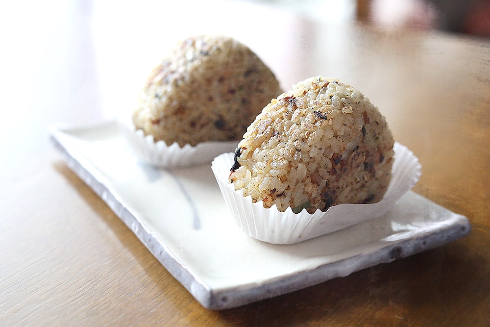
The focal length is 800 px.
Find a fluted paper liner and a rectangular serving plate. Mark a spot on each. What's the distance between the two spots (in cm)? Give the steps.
Fluted paper liner: at (305, 220), depth: about 35.0 cm
Rectangular serving plate: at (217, 239), depth: about 36.9 cm
Offset in the image plane: about 4.0 cm
Depth offset = 36.9 - 35.0 = 1.9 cm
Distance = sqrt(offset in the image plane^2 + depth offset^2) = sqrt(4.0^2 + 1.9^2) = 4.4 cm
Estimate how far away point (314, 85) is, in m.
0.36
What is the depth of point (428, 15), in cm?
36.5
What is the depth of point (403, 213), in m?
0.39
